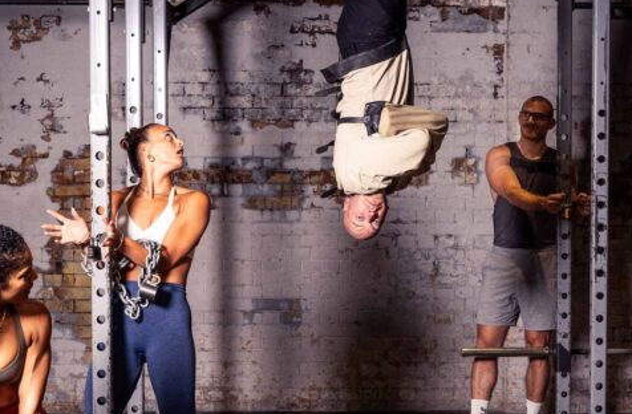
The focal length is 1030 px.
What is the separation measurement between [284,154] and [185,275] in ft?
8.32

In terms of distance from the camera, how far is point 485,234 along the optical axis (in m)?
6.11

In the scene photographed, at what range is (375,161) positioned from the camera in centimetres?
323

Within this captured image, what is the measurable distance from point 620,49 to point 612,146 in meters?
0.59

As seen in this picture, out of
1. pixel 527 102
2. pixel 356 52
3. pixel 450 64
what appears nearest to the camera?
pixel 356 52

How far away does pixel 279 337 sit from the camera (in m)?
6.16

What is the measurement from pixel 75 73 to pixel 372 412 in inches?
106

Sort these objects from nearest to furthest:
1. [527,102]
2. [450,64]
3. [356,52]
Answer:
1. [356,52]
2. [527,102]
3. [450,64]

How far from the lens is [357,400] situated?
6.15 m

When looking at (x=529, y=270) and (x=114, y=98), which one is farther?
(x=114, y=98)

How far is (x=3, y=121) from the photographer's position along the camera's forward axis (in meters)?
6.21

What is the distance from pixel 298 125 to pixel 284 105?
0.46 ft

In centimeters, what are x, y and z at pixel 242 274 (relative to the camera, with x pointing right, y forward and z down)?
(-44, 617, 40)

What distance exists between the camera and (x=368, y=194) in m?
3.32

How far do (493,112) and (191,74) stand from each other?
180 cm

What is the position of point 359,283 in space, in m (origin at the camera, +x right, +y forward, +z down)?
(0.26, 6.16, 0.46)

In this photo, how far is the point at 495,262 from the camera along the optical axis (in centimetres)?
528

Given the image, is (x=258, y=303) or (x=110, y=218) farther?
(x=258, y=303)

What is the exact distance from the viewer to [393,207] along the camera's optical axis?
20.2 ft

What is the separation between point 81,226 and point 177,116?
313cm

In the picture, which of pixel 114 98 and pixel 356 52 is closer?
pixel 356 52

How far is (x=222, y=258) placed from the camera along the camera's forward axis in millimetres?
6181

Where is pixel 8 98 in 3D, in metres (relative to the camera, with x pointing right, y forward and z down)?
(-1.82, 6.21, -0.64)
